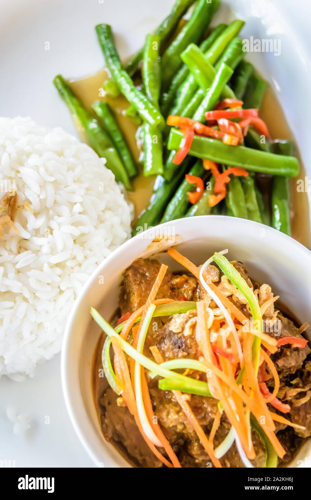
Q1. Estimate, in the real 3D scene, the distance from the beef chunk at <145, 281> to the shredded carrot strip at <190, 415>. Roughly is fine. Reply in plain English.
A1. Roughly 5 cm in a straight line.

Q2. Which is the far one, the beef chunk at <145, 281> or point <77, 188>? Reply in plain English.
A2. Point <77, 188>.

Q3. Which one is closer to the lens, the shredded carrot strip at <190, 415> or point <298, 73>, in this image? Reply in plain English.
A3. I'd say the shredded carrot strip at <190, 415>.

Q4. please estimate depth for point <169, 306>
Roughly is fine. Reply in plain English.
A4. The depth is 19 cm.

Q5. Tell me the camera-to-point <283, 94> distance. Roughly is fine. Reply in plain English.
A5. 27 cm or so.

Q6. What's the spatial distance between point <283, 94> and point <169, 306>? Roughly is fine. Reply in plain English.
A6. 15 cm or so.

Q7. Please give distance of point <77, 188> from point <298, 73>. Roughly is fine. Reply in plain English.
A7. Close to 13 cm.

